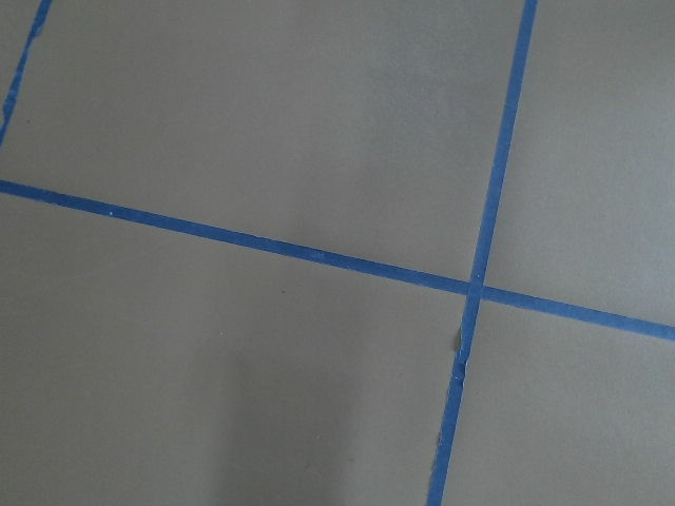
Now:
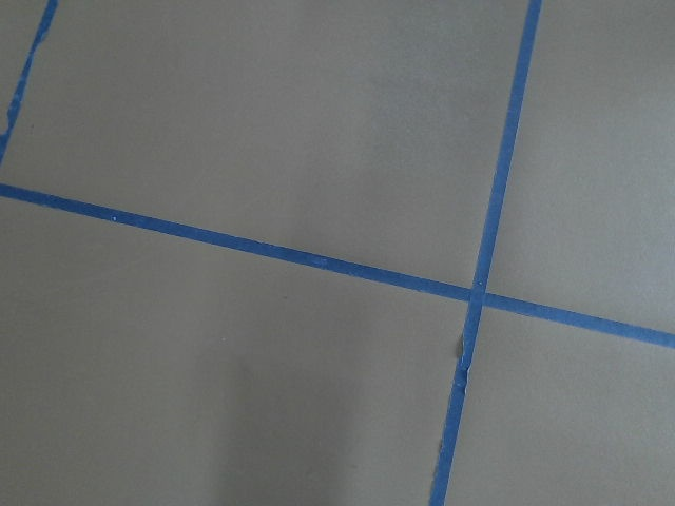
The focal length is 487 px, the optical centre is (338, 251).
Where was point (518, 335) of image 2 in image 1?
[516, 328]
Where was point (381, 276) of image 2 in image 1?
[378, 270]
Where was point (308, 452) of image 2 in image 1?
[306, 446]
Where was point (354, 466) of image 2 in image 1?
[353, 460]
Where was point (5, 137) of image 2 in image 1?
[1, 132]
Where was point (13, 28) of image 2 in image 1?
[8, 23]
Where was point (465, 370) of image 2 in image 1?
[463, 363]
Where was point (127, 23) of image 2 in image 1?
[122, 17]
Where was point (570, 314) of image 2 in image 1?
[568, 307]
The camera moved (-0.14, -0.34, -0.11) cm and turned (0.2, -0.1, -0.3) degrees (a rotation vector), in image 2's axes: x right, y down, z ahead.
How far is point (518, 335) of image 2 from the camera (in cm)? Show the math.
Same point in image 1: (516, 328)
Lens distortion: small
With the camera's turn undone = (516, 328) rotated by (-0.2, 0.1, 0.3) degrees = (517, 331)
Parallax in y = 331 - 335 = -4 px, too small to triangulate
Depth by eye ~ 35.9 cm
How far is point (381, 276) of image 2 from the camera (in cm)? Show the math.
Same point in image 1: (378, 270)
Lens distortion: small
With the camera's turn undone = (378, 270) rotated by (-0.2, 0.1, 0.3) degrees = (379, 272)
Parallax in y = 272 - 276 = -4 px, too small to triangulate
Depth by eye ~ 37.0 cm
